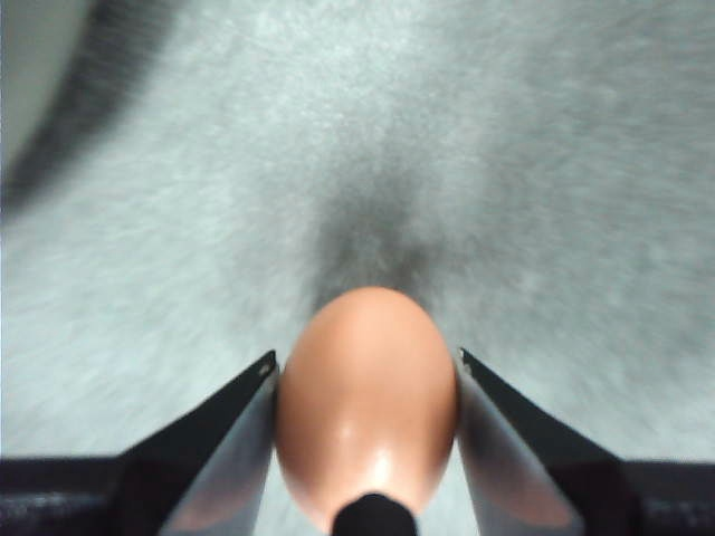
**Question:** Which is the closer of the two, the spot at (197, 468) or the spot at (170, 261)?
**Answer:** spot at (197, 468)

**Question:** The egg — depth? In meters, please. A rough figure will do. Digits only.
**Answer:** 0.10

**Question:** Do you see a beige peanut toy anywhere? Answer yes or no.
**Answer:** no

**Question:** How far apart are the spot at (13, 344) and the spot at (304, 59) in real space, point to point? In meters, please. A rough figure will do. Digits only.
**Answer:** 0.13

